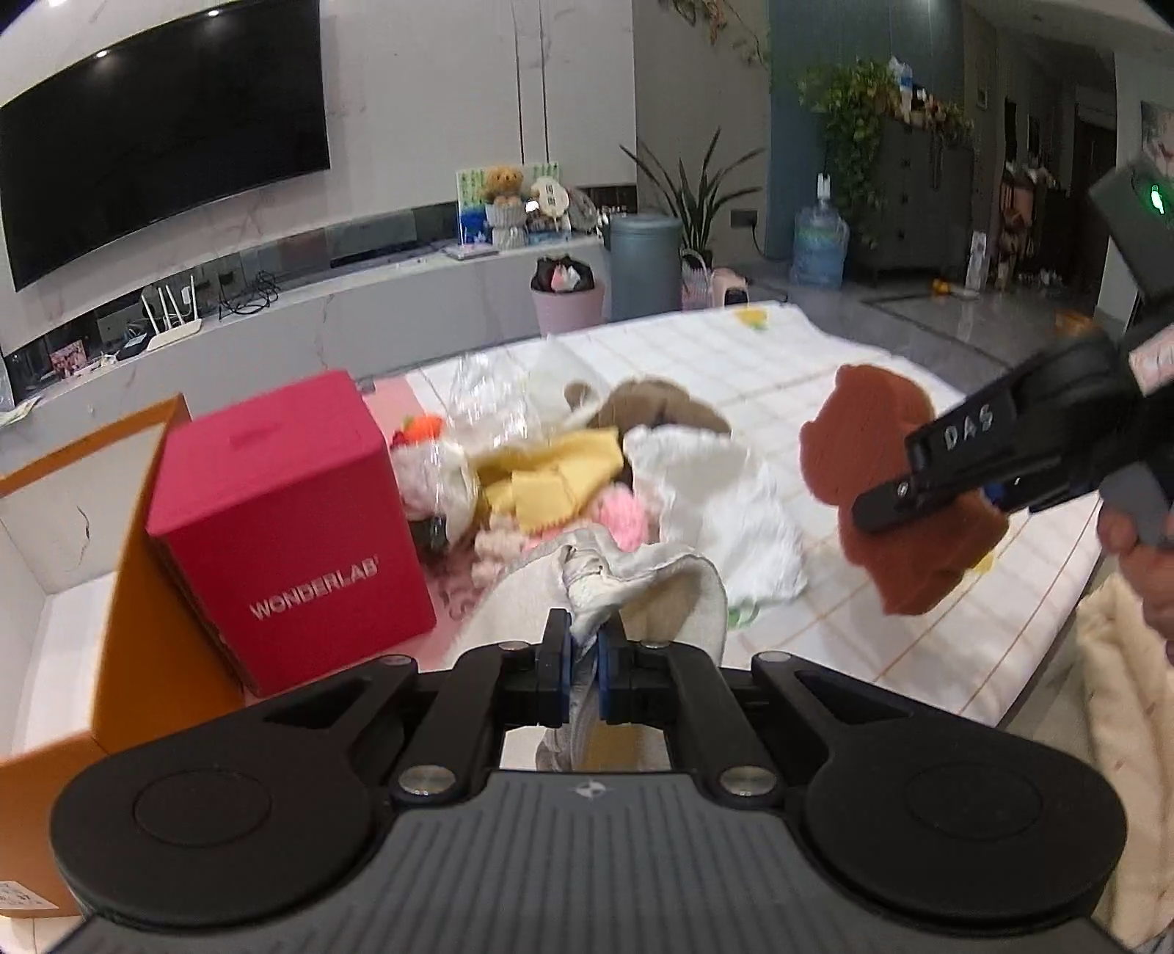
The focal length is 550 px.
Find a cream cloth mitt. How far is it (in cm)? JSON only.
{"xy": [666, 591], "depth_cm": 14.4}
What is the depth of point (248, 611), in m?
0.215
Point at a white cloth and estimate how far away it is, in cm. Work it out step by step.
Position in the image: (715, 494)
Edges: (673, 425), (768, 601)
Apparent size = √((768 - 673)² + (601 - 425)²) = 200 px
Physical size ≈ 11.3 cm
Depth = focal length · physical size / apparent size = 550 · 11.3 / 200 = 31.1 cm
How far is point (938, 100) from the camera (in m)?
2.272
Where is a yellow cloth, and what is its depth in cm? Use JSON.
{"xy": [544, 485], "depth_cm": 30.0}
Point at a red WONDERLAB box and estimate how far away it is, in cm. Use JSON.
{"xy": [279, 521], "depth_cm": 20.7}
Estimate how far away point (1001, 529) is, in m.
0.185
